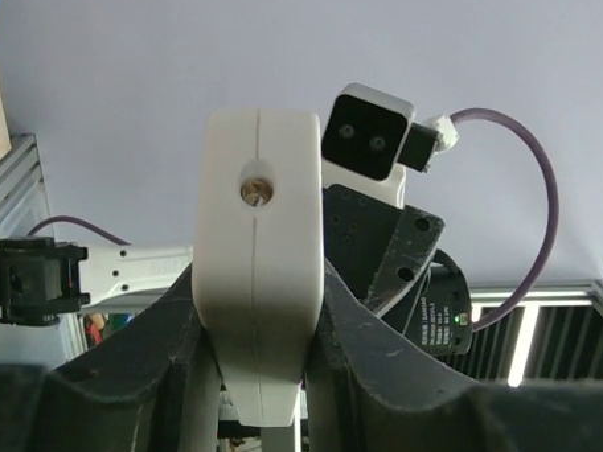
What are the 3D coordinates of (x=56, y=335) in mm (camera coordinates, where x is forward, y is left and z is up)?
(919, 404, -179)

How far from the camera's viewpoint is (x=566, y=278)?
1031mm

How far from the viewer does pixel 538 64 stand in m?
0.833

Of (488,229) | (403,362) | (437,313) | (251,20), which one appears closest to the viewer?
(403,362)

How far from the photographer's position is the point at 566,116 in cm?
87.8

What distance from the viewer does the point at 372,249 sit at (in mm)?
289

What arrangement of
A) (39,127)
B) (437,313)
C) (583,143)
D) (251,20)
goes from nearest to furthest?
(437,313) → (251,20) → (39,127) → (583,143)

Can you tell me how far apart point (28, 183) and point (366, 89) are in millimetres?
660

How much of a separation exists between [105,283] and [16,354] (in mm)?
290

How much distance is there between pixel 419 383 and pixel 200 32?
0.763m

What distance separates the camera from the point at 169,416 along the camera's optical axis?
8.2 centimetres

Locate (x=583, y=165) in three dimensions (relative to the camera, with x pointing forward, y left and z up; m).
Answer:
(0.922, -0.441, 0.096)

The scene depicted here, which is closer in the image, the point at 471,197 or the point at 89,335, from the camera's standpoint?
the point at 471,197

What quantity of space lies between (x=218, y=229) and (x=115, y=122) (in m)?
0.799

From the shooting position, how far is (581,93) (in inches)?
33.87

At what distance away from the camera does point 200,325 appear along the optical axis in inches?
4.11

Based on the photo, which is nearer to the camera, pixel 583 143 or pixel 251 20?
pixel 251 20

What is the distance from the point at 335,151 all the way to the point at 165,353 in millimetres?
234

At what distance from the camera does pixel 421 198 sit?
3.057 ft

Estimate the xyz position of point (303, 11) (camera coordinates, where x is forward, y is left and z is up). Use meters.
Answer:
(0.769, -0.002, 0.295)

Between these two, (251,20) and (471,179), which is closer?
(251,20)

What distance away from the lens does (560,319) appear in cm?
321.0

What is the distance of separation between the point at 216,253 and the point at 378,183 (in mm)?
229
